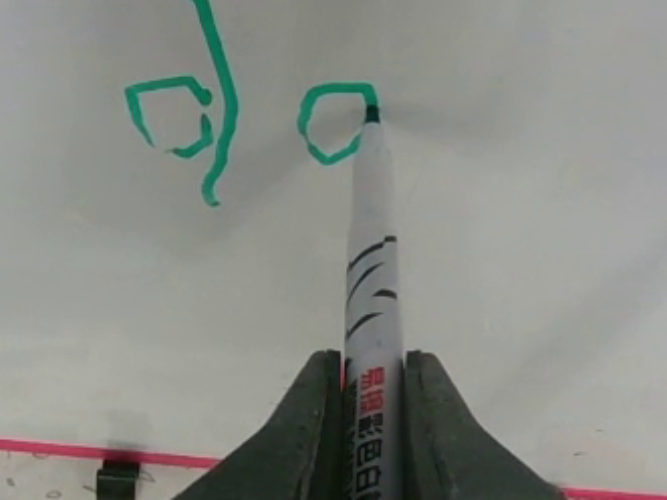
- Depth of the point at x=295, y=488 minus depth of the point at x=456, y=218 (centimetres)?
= -12.3
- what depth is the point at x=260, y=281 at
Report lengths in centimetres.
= 23.2
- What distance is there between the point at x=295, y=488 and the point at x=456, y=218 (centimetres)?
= 13.2
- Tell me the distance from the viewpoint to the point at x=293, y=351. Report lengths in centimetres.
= 25.6
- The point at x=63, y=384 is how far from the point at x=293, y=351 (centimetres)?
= 7.4
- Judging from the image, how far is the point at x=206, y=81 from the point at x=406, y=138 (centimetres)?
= 4.5
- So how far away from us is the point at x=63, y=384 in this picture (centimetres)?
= 27.3
